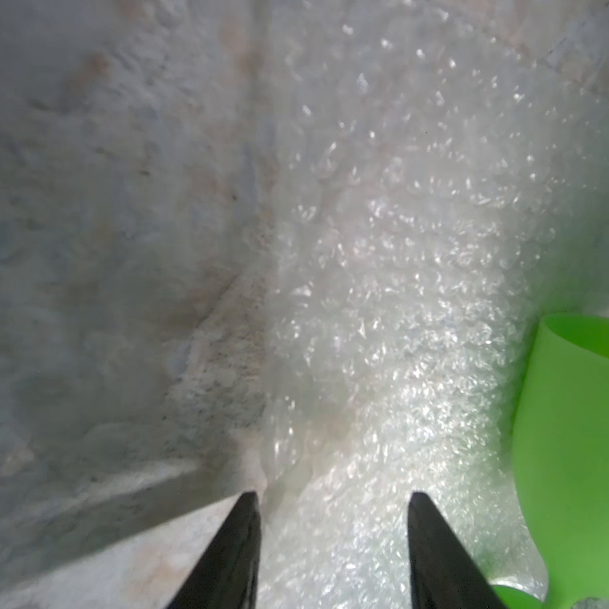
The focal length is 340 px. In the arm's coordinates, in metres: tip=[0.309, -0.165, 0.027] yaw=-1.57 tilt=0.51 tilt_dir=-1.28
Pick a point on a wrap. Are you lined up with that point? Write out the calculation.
Wrap: at (378, 264)
Spot straight below the gripper: (303, 455)
Offset right in the picture ≈ 0.025 m
Offset up in the picture ≈ 0.057 m
Picture right, in the arm's axes = (cos(yaw), sin(yaw)) = (cos(-1.57), sin(-1.57)) = (0.001, -1.000)
Picture up, in the arm's axes = (-sin(yaw), cos(yaw)) = (1.000, 0.001)
Move = offset right × picture right + offset up × picture up = 0.025 × (0.001, -1.000) + 0.057 × (1.000, 0.001) = (0.057, -0.025) m
New position = tip + move = (0.309, -0.165) + (0.057, -0.025) = (0.366, -0.190) m
Length of the move = √(0.057² + (-0.025)²) = 0.062 m
Lined up (within 0.02 m)? 0.062 ≥ 0.02, so no
